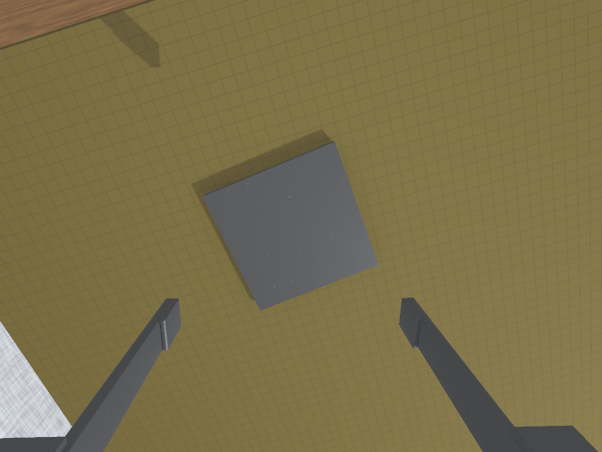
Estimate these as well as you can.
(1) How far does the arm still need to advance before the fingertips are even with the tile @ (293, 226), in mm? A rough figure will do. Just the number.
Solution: 104
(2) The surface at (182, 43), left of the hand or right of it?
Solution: left
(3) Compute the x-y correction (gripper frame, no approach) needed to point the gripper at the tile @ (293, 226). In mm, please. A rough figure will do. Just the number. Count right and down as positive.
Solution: 3, -6
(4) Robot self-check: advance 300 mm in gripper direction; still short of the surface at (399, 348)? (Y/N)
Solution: N
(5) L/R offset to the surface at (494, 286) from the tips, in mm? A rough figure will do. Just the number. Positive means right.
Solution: 165
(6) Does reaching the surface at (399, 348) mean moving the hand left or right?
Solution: right
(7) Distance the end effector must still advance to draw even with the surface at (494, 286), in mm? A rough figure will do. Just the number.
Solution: 117
